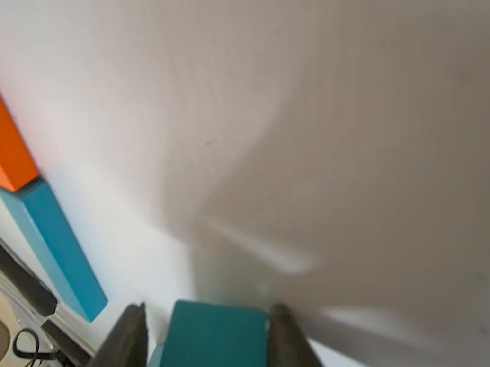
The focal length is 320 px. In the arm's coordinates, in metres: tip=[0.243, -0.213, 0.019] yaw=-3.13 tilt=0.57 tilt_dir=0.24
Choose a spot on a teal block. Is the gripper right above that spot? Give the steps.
Teal block: pixel (33, 207)
Spot straight below the gripper: (207, 321)
Offset right in the image ≈ -0.101 m
Offset up in the image ≈ -0.013 m (measured parallel to the ground, though from here the point appears above the landing spot)
Image right, in the arm's axes = (cos(yaw), sin(yaw)) = (cos(-3.13), sin(-3.13)) = (-1.000, -0.012)
Image up, in the arm's axes = (-sin(yaw), cos(yaw)) = (0.012, -1.000)
Move = offset right * image right + offset up * image up = -0.101 * (-1.000, -0.012) + (-0.013) * (0.012, -1.000) = (0.101, 0.014) m
New position = tip + move = (0.243, -0.213) + (0.101, 0.014) = (0.344, -0.199) m
Length of the move = sqrt(0.101^2 + 0.014^2) = 0.102 m
Lined up (within 0.02 m)? 0.102 >= 0.02, so no
